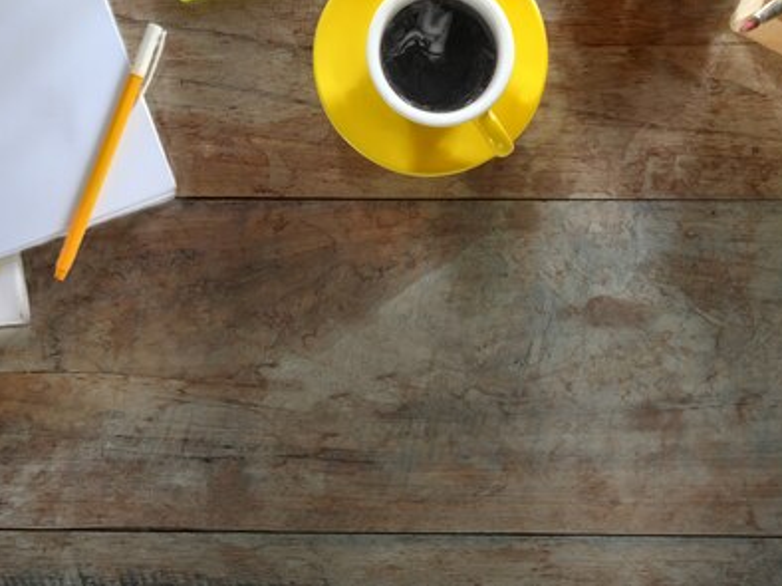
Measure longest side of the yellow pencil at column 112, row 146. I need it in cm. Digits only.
15.3

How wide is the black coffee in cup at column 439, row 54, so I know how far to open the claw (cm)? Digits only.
6.3

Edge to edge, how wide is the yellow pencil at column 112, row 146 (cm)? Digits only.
1.0

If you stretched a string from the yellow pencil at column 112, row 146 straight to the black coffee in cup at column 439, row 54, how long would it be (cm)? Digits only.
19.0

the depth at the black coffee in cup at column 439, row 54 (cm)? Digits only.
86.8

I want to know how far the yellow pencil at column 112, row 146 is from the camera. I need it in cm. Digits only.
89.7

